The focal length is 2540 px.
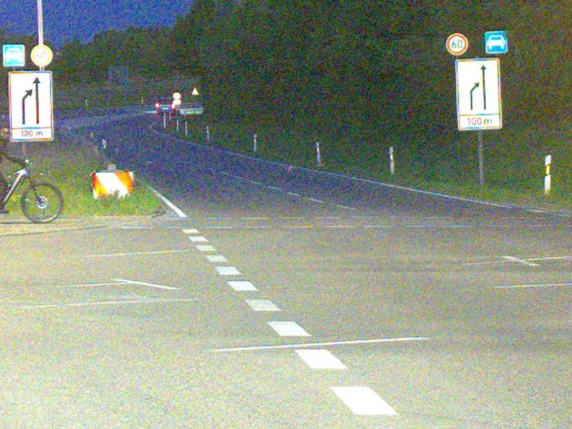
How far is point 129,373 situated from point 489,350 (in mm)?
3227

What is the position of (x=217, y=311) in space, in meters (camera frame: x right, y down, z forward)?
(-0.61, 0.87, 22.90)

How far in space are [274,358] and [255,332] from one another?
2532mm

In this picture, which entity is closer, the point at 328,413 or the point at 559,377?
the point at 328,413

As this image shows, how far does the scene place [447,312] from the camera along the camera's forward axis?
23.0 m

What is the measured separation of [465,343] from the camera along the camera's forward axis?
64.5 feet

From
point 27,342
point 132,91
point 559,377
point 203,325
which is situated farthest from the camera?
point 132,91

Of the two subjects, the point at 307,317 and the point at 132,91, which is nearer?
the point at 307,317

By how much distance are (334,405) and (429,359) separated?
11.4 ft

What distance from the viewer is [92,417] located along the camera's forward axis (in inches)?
550

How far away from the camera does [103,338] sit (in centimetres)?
1998

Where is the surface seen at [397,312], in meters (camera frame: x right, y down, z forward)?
(1.00, 0.88, 23.00)

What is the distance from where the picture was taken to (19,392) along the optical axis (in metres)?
15.4

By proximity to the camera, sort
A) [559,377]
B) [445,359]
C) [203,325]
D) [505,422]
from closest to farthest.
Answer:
[505,422] → [559,377] → [445,359] → [203,325]

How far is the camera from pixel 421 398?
1534 cm

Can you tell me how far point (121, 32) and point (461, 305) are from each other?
49.4m

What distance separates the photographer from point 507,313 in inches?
913

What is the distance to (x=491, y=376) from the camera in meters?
17.0

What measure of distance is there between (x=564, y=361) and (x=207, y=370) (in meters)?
2.65

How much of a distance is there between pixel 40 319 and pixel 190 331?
1.82m

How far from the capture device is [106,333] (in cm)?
2023

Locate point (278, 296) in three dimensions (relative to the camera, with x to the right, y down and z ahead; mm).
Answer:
(-74, 804, 25123)

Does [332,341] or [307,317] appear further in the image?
[307,317]
